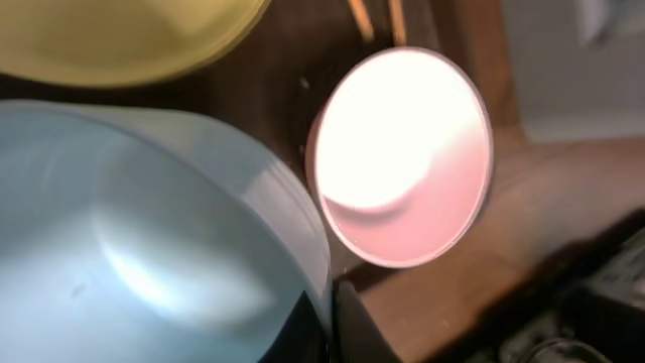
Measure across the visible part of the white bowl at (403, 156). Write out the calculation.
True size ≈ 11.9 cm
Edges: (344, 244), (460, 70)
Size in pixels = √((460 − 344)² + (244 − 70)²) = 209 px
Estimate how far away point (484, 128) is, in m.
0.204
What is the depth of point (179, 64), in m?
0.162
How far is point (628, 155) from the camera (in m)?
0.368
